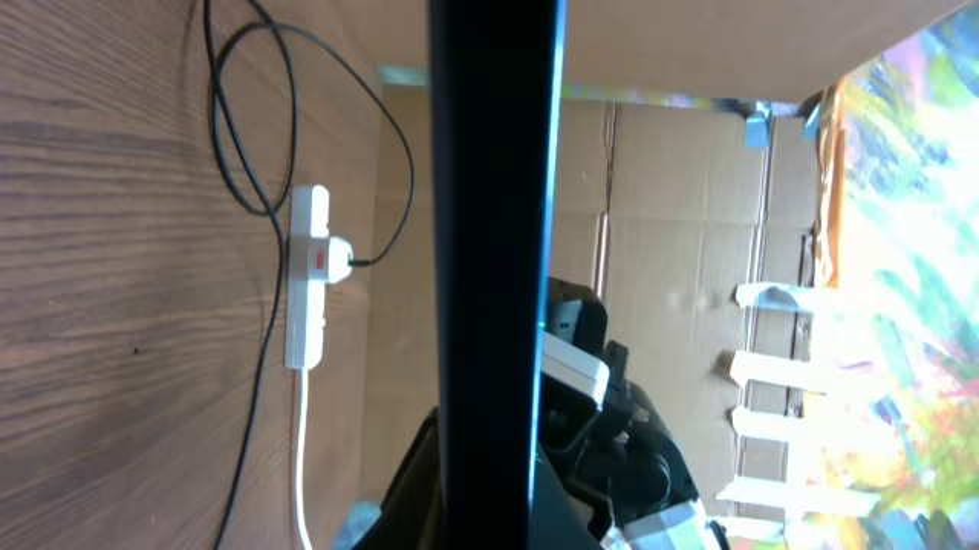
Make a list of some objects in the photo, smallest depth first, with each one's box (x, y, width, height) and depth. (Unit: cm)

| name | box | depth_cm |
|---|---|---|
| white power plug | [285, 185, 68, 185] | 53.5 |
| cardboard panel | [341, 0, 627, 101] | 72.6 |
| cardboard panel | [610, 105, 155, 120] | 94.7 |
| cardboard panel | [739, 118, 79, 403] | 94.7 |
| colorful painting | [802, 6, 177, 542] | 95.3 |
| cardboard panel | [606, 217, 145, 296] | 95.9 |

